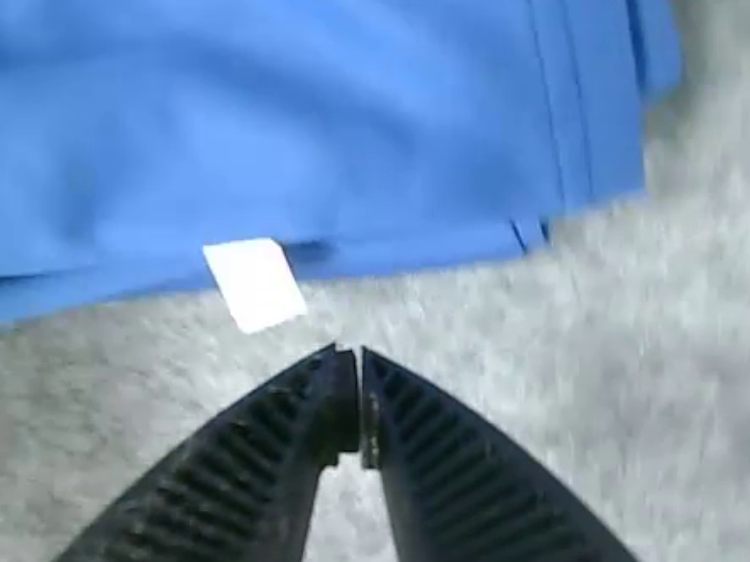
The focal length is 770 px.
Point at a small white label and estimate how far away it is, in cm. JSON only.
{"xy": [253, 283], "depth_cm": 16.6}
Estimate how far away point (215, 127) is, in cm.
16.0
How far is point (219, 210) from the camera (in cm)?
16.4
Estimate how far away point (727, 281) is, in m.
0.172
